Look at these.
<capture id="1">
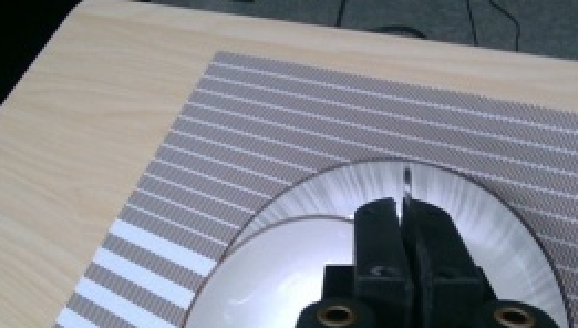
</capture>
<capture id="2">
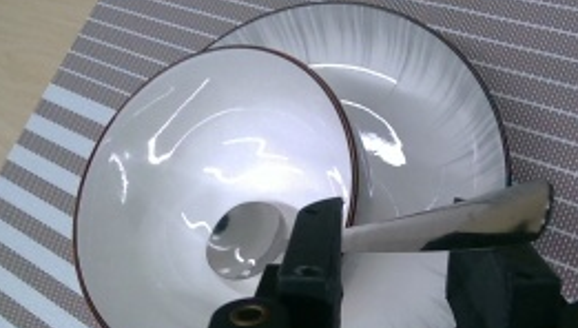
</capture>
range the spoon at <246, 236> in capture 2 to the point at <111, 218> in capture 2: 53 mm
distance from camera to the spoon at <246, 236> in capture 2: 204 mm
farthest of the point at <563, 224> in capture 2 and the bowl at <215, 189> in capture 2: the bowl at <215, 189> in capture 2
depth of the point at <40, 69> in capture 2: 354 mm
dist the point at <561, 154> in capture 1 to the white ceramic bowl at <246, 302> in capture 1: 182 mm
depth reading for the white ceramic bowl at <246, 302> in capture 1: 216 mm
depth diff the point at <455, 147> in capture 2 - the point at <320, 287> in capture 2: 130 mm
